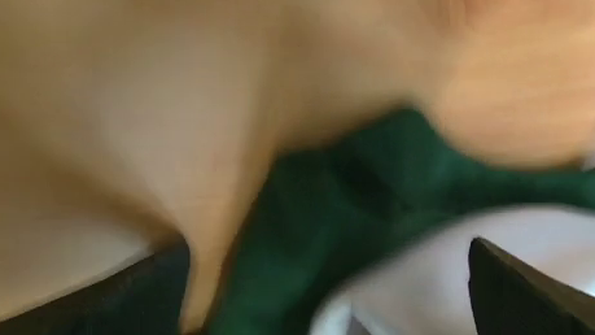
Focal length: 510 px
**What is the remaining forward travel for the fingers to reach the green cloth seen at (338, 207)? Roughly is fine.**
About 12 millimeters.

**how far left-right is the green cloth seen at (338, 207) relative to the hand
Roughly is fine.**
Right: 4 millimeters.

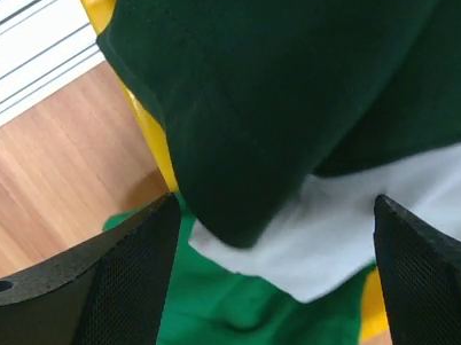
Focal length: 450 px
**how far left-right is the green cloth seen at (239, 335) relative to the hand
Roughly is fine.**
Left: 17 millimeters.

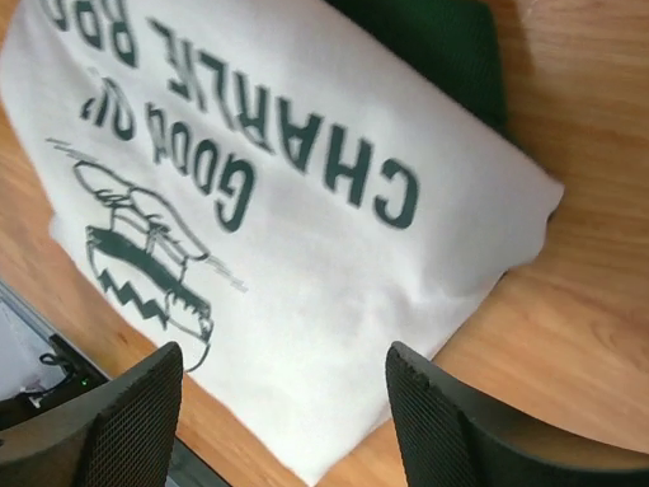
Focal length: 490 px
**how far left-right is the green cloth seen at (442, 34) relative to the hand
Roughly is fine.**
Right: 40 millimeters.

